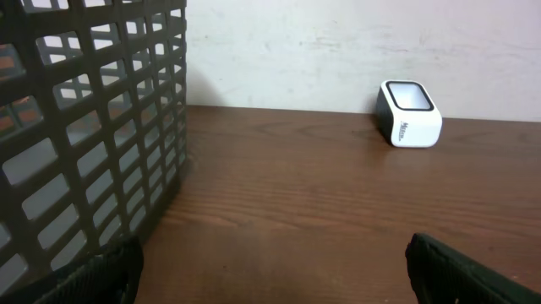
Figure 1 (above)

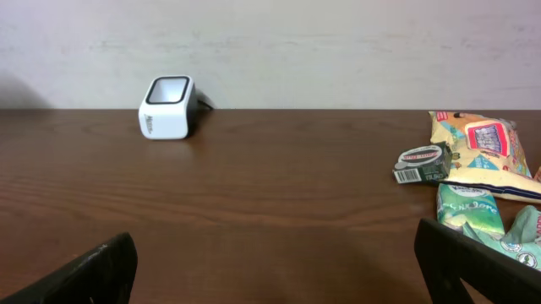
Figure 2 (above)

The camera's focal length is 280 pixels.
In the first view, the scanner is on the right.
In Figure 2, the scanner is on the left.
